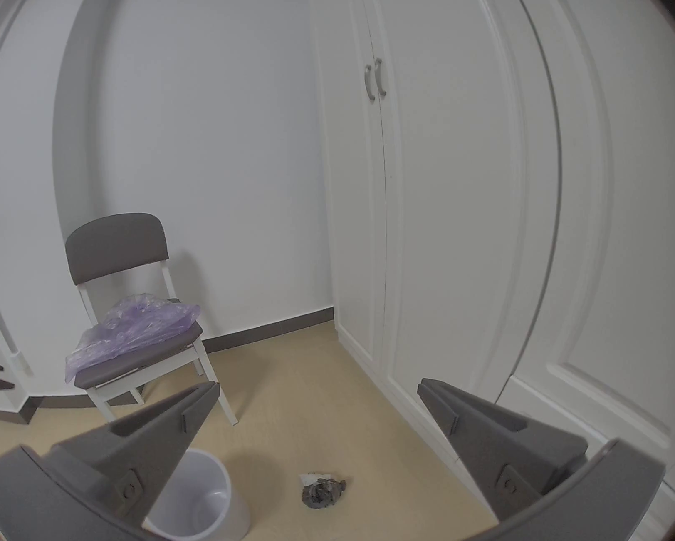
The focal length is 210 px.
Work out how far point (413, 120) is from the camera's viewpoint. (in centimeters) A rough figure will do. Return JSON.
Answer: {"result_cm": 41}
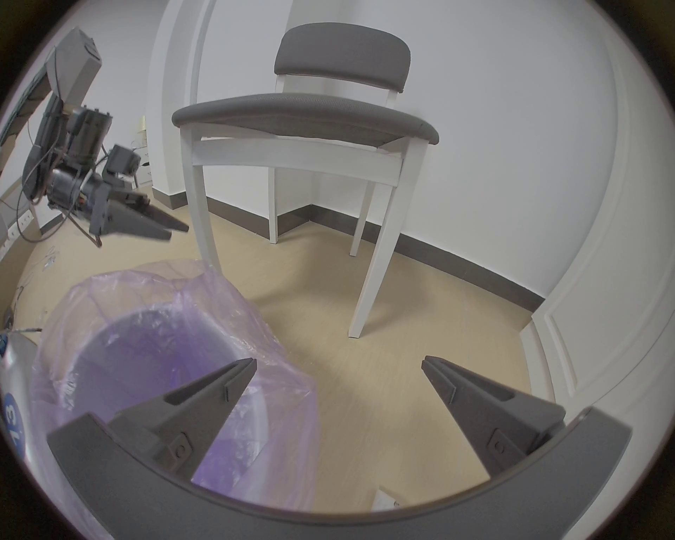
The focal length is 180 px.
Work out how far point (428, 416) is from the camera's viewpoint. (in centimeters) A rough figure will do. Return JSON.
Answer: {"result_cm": 29}
